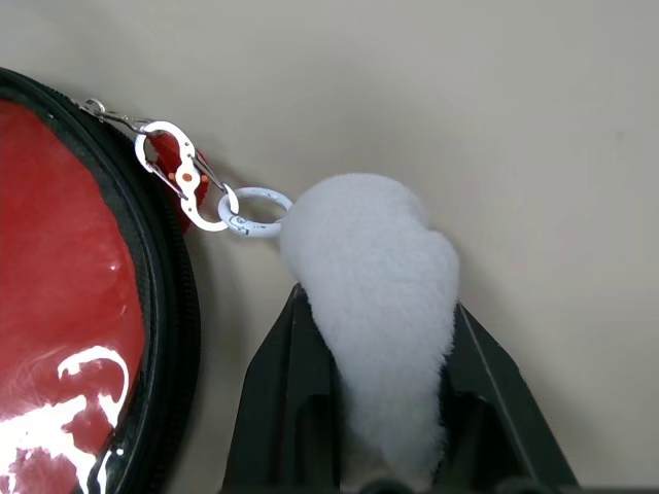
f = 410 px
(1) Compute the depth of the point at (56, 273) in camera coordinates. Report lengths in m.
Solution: 0.10 metres
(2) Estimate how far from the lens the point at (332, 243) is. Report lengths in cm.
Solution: 7 centimetres
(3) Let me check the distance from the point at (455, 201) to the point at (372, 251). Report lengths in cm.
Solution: 5 centimetres
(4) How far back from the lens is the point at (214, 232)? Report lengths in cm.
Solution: 11 centimetres
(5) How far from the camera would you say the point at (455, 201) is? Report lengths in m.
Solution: 0.11 metres
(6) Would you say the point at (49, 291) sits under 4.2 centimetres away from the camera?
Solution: Nope
